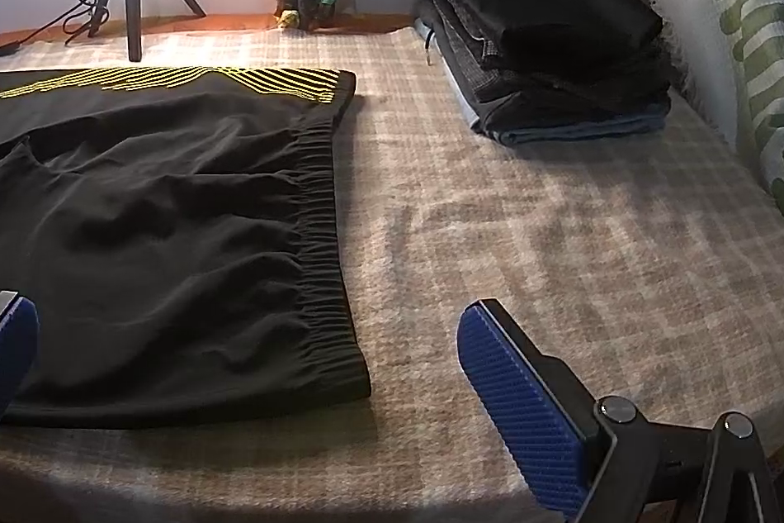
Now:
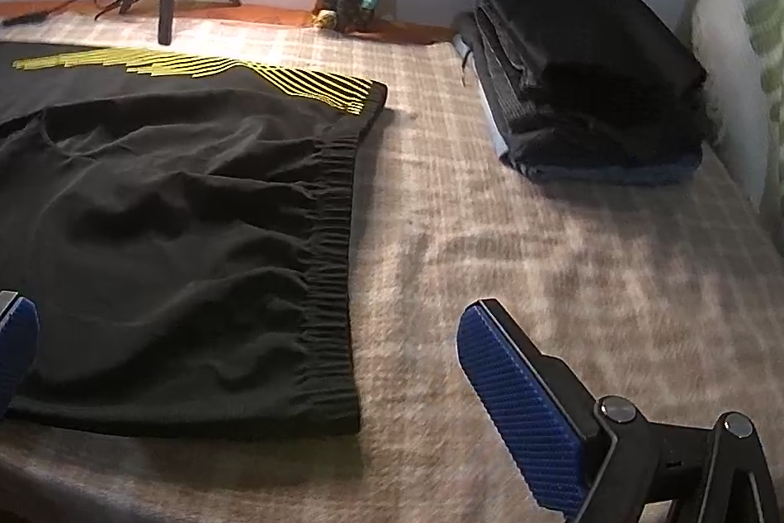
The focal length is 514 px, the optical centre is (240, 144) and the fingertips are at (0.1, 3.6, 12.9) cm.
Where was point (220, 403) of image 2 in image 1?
[229, 385]
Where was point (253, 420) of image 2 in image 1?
[263, 397]
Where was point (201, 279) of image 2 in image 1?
[197, 273]
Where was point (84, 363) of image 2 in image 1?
[90, 366]
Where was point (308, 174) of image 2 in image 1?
[288, 163]
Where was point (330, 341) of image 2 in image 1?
[329, 314]
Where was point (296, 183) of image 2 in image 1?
[278, 172]
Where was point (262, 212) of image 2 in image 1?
[249, 203]
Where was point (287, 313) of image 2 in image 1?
[284, 294]
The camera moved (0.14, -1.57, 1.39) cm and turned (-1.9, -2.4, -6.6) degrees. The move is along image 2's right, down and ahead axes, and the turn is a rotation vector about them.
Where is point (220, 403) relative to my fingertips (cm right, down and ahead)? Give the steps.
Match in image 1: (229, 385)
Lens distortion: too large to triangulate
Depth by eye ≈ 24.3 cm
Right of the camera ≈ -1.0 cm
Down from the camera ≈ 13.5 cm
Offset = (right, down, depth) − fingertips = (-1.0, 13.5, 24.3) − (0.1, 3.6, 12.9) = (-1.1, 9.9, 11.4) cm
Between the fingers? no
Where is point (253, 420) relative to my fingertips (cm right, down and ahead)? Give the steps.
Match in image 1: (263, 397)
Lens distortion: too large to triangulate
Depth by eye ≈ 23.0 cm
Right of the camera ≈ 0.7 cm
Down from the camera ≈ 13.8 cm
Offset = (right, down, depth) − fingertips = (0.7, 13.8, 23.0) − (0.1, 3.6, 12.9) = (0.6, 10.2, 10.1) cm
Between the fingers? no
